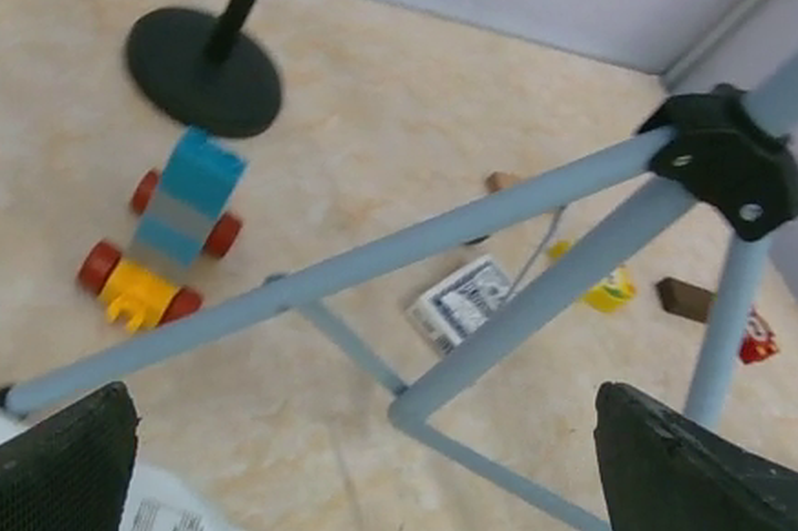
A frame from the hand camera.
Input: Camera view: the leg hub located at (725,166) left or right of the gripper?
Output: Right.
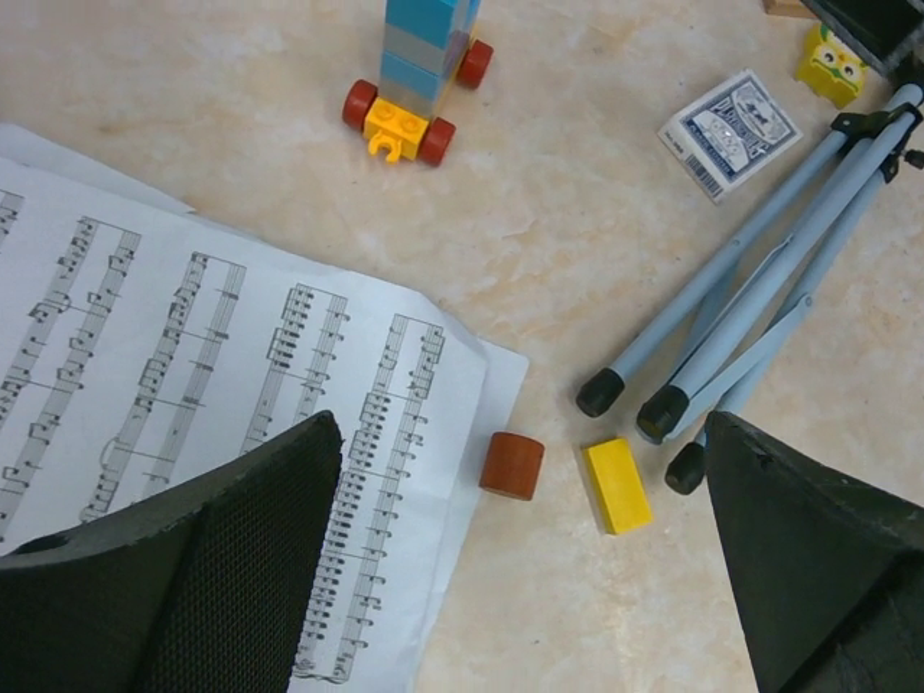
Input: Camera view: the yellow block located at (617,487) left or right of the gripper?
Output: Right.
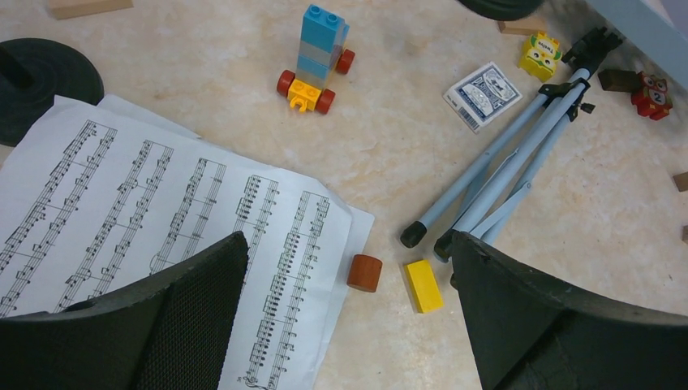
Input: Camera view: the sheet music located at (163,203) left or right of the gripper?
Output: Left.
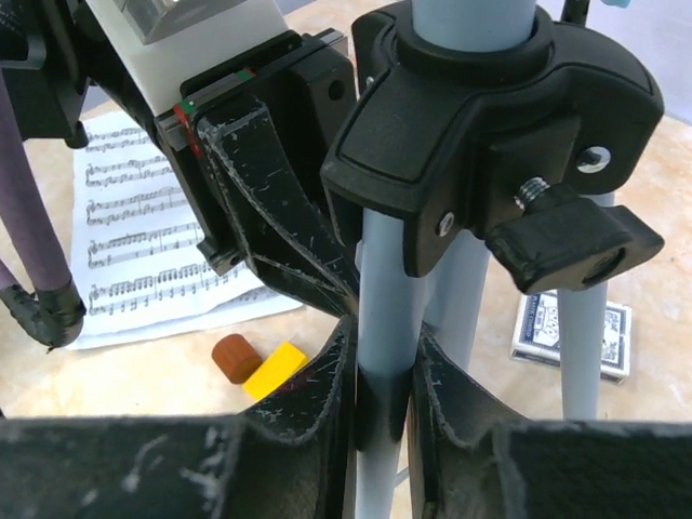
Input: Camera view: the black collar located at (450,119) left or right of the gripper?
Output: Right.
